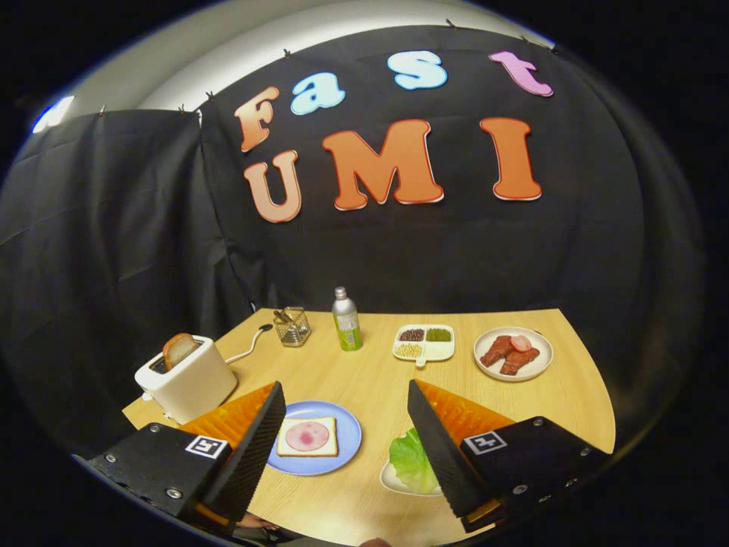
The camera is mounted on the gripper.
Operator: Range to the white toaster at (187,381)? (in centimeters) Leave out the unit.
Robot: 36.7
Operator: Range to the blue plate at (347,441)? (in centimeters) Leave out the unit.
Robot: 33.9
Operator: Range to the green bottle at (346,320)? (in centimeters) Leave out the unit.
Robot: 61.5
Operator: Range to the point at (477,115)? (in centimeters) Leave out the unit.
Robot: 55.0
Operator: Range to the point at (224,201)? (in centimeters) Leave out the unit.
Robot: 106.3
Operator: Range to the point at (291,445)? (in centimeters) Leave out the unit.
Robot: 31.5
